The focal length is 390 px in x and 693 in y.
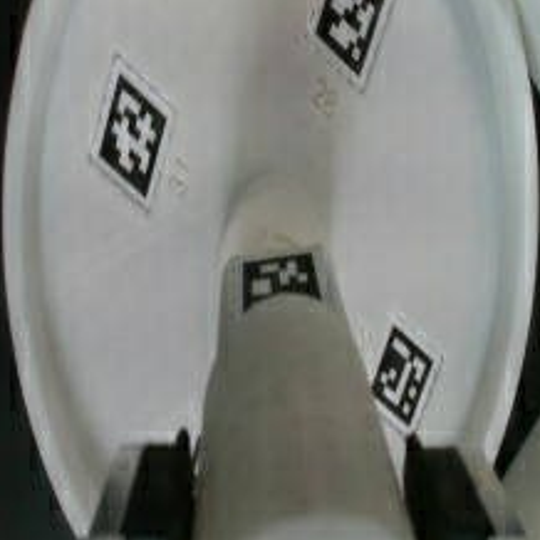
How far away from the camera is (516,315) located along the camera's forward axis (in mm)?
156

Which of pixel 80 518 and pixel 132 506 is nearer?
pixel 132 506

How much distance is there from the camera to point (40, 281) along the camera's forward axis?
0.157 m

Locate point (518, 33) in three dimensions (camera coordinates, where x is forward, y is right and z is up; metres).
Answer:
(0.140, 0.089, 0.048)

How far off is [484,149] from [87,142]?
0.155m

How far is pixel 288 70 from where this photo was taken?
15.1cm

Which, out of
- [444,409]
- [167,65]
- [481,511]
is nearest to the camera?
[481,511]

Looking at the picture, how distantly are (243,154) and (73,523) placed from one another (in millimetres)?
109

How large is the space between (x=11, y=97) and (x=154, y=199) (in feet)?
0.198

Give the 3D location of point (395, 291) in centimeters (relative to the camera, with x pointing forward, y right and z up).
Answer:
(16.4, 5.2, -0.5)

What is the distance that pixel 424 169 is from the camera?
0.157 m

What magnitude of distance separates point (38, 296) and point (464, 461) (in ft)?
0.498

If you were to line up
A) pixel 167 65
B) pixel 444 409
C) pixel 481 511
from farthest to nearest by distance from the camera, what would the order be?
1. pixel 444 409
2. pixel 167 65
3. pixel 481 511

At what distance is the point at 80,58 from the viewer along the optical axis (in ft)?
0.490

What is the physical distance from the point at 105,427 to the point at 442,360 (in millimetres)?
145

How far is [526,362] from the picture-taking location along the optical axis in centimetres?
17.1

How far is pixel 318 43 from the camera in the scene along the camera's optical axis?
150 mm

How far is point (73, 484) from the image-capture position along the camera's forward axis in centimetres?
15.9

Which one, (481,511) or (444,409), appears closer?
(481,511)

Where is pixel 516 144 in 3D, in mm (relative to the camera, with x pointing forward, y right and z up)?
(147, 93, 26)

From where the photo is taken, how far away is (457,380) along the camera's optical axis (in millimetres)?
169

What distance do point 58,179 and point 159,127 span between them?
4.2 centimetres
